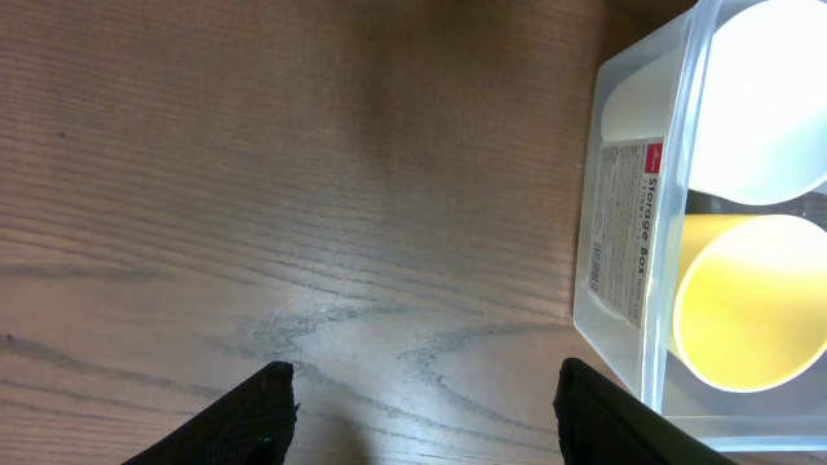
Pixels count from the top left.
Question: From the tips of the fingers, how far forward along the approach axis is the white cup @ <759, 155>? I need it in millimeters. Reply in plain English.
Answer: Moving straight along its axis, the tool tip reaches the level of the white cup @ <759, 155> after 99 mm.

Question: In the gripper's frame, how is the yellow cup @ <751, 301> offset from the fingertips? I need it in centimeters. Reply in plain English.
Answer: The TCP reaches the yellow cup @ <751, 301> after a tool-frame translation of 16.3 cm right, 4.6 cm down and 9.6 cm forward.

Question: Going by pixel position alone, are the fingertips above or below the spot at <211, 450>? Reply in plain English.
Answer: In the image, the fingertips are above the spot at <211, 450>.

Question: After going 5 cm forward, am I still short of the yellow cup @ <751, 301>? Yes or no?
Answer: yes

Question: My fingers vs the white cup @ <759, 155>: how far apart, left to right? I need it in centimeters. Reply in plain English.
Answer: Compared with the fingertips, the white cup @ <759, 155> sits off to the side by 14.3 cm right.

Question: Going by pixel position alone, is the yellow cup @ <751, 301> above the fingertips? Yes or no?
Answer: Yes.

